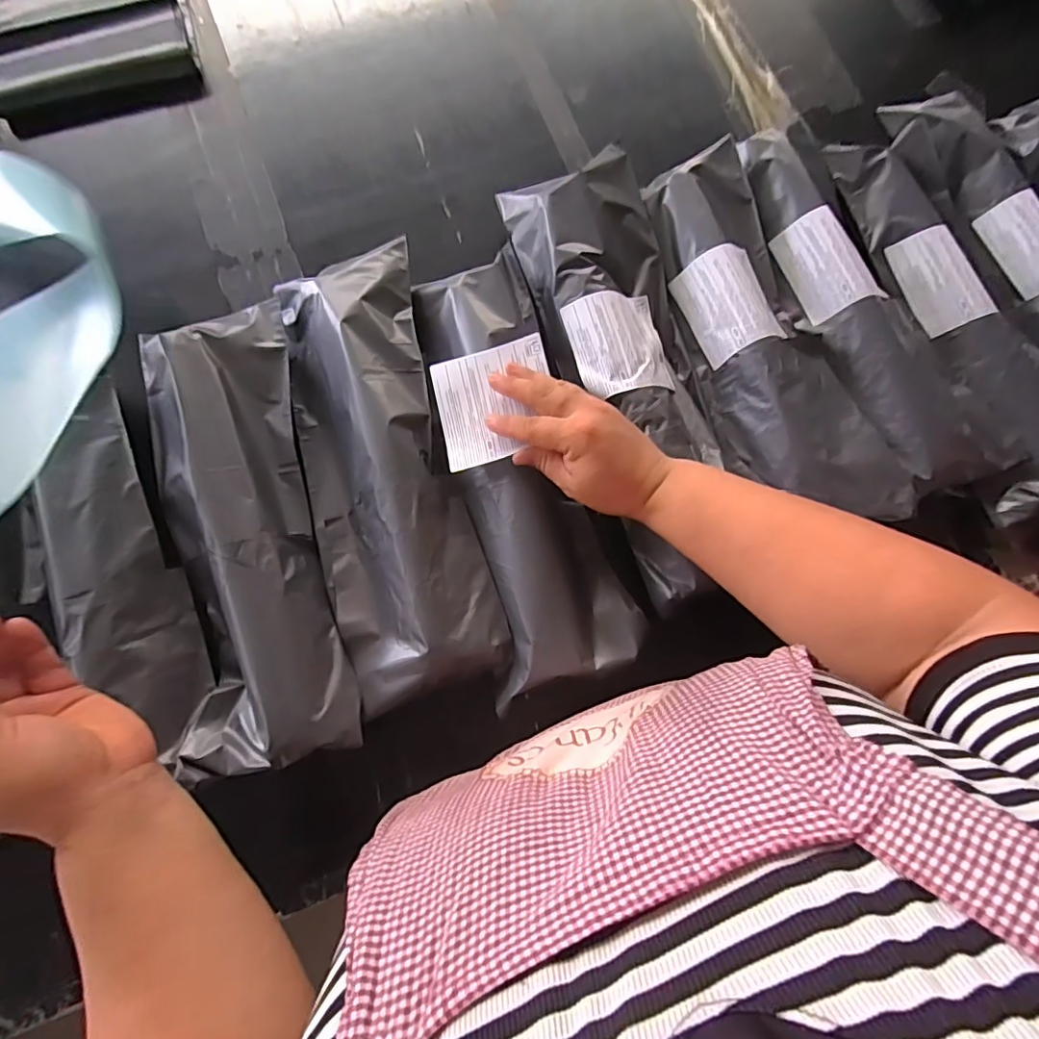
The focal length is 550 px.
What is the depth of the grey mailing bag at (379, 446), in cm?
48.0
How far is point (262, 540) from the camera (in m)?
0.44
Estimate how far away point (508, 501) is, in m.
0.45
